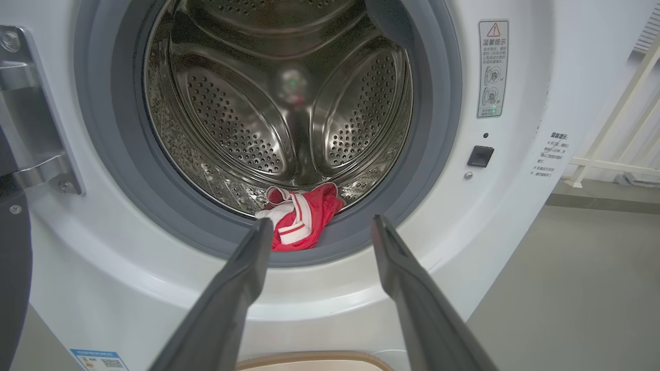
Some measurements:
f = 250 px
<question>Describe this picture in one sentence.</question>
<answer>A two-fingered gripper faces an open front-loading washing machine with a red and white piece of fabric at the front of its metal drum.</answer>
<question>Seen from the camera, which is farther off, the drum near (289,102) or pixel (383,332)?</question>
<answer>The drum near (289,102)</answer>
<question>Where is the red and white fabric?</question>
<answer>In the washing machine opening, on the bottom rim</answer>
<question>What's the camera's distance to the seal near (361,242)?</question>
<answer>About 300mm</answer>
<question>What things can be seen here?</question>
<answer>There is a white washing machine, a red and white cloth item, two dark gripper fingers, some stickers and part of a pale railing.</answer>
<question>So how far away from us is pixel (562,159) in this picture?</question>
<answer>About 247mm</answer>
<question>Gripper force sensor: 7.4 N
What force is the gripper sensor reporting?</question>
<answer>The gripper force sensor reports 7.4 N.</answer>
